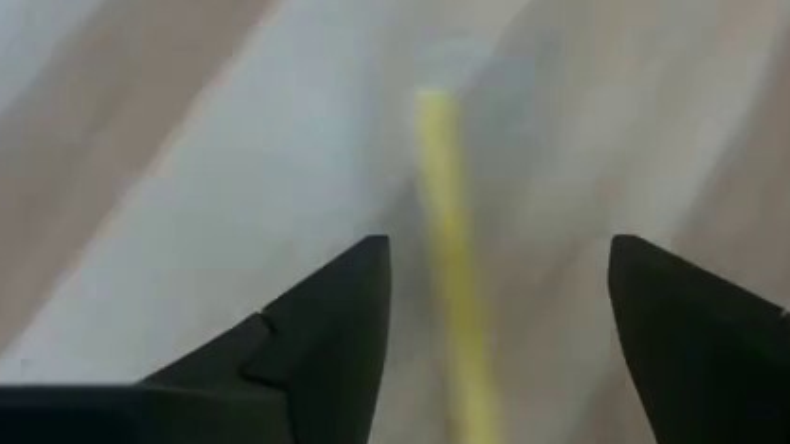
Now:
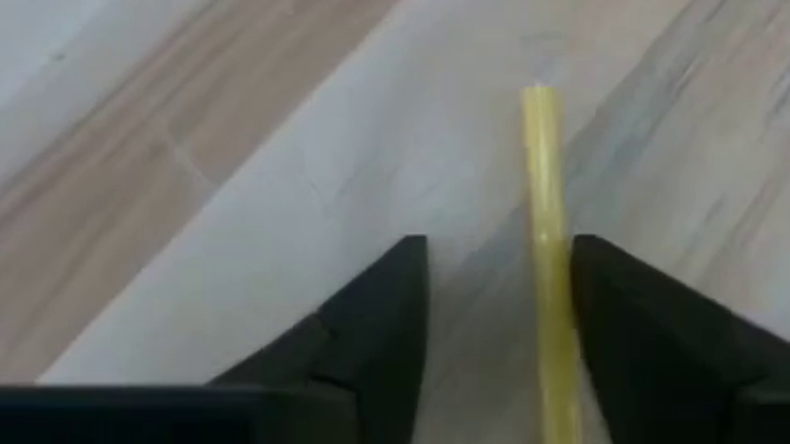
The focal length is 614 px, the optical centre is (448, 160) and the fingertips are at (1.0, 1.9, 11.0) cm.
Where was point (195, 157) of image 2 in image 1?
[113, 154]
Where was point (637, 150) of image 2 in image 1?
[515, 115]
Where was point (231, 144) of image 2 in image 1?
[143, 139]
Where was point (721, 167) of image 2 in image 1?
[592, 121]
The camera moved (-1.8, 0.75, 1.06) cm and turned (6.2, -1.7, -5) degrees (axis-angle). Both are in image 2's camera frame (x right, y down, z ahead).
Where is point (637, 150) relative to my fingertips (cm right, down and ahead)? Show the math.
Match in image 1: (515, 115)
Lens distortion: small
Without the rotation = (515, 115) rotated by (-6.2, 1.7, 5) degrees = (534, 188)
Shift in x = 534 - 637 = -103 px
Pixels from centre = 534 - 448 = 86 px
Depth = (focal length * move right - pixels from centre * move ahead) / shift = (614 * (-1.8) - 86 * 1.06) / (-103) = (-1105.2 - 91.16) / (-103) = -1196.36 / (-103) = 11.6 cm
Right of the camera = (x - centre x) * depth / focal length = (637 - 448) * 11.6 / 614 = 3.6 cm
Down from the camera = (y - centre y) * depth / focal length = (150 - 160) * 11.6 / 614 = -0.2 cm
Offset = (right, down, depth) - fingertips = (3.6, -0.2, 11.6) - (1.0, 1.9, 11.0) = (2.6, -2.1, 0.6) cm
Between the fingers? maybe
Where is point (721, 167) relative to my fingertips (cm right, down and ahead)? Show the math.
Match in image 1: (592, 121)
Lens distortion: small
Without the rotation = (592, 121) rotated by (-6.2, 1.7, 5) degrees = (611, 201)
Shift in x = 611 - 721 = -110 px
Pixels from centre = 611 - 448 = 163 px
Depth = (focal length * move right - pixels from centre * move ahead) / shift = (614 * (-1.8) - 163 * 1.06) / (-110) = (-1105.2 - 172.78) / (-110) = -1277.98 / (-110) = 11.6 cm
Right of the camera = (x - centre x) * depth / focal length = (721 - 448) * 11.6 / 614 = 5.2 cm
Down from the camera = (y - centre y) * depth / focal length = (167 - 160) * 11.6 / 614 = 0.1 cm
Offset = (right, down, depth) - fingertips = (5.2, 0.1, 11.6) - (1.0, 1.9, 11.0) = (4.2, -1.8, 0.6) cm
Between the fingers? maybe
